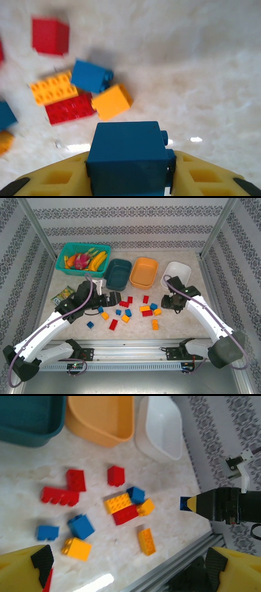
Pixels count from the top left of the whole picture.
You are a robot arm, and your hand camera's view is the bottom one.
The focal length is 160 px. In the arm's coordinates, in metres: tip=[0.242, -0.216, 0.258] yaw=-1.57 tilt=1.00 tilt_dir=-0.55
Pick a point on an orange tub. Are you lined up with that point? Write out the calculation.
Orange tub: pixel (102, 416)
Where the gripper would land if lowered straight down: (38, 552)
Offset right in the image ≈ 0.092 m
Offset up in the image ≈ 0.346 m
Image right, in the arm's axes = (cos(yaw), sin(yaw)) = (cos(-1.57), sin(-1.57)) = (0.001, -1.000)
Image up, in the arm's axes = (-sin(yaw), cos(yaw)) = (1.000, 0.001)
Move = offset right * image right + offset up * image up = 0.092 * (0.001, -1.000) + 0.346 * (1.000, 0.001) = (0.346, -0.092) m
New position = tip + move = (0.242, -0.216) + (0.346, -0.092) = (0.588, -0.308) m
Distance to move = sqrt(0.346^2 + (-0.092)^2) = 0.358 m
Lined up (within 0.02 m)? 0.358 >= 0.02, so no
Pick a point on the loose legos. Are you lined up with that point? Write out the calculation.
Loose legos: pixel (81, 525)
Where the gripper would land if lowered straight down: (38, 552)
Offset right in the image ≈ 0.059 m
Offset up in the image ≈ 0.047 m
Image right, in the arm's axes = (cos(yaw), sin(yaw)) = (cos(-1.57), sin(-1.57)) = (0.001, -1.000)
Image up, in the arm's axes = (-sin(yaw), cos(yaw)) = (1.000, 0.001)
Move = offset right * image right + offset up * image up = 0.059 * (0.001, -1.000) + 0.047 * (1.000, 0.001) = (0.047, -0.059) m
New position = tip + move = (0.242, -0.216) + (0.047, -0.059) = (0.289, -0.275) m
Distance to move = sqrt(0.047^2 + (-0.059)^2) = 0.075 m
Lined up (within 0.02 m)? 0.075 >= 0.02, so no
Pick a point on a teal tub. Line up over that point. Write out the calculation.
Teal tub: pixel (28, 420)
Where the gripper would land if lowered straight down: (38, 552)
Offset right in the image ≈ -0.062 m
Offset up in the image ≈ 0.242 m
Image right, in the arm's axes = (cos(yaw), sin(yaw)) = (cos(-1.57), sin(-1.57)) = (0.001, -1.000)
Image up, in the arm's axes = (-sin(yaw), cos(yaw)) = (1.000, 0.001)
Move = offset right * image right + offset up * image up = -0.062 * (0.001, -1.000) + 0.242 * (1.000, 0.001) = (0.242, 0.062) m
New position = tip + move = (0.242, -0.216) + (0.242, 0.062) = (0.484, -0.154) m
Distance to move = sqrt(0.242^2 + 0.062^2) = 0.250 m
Lined up already (within 0.02 m)? 0.250 >= 0.02, so no
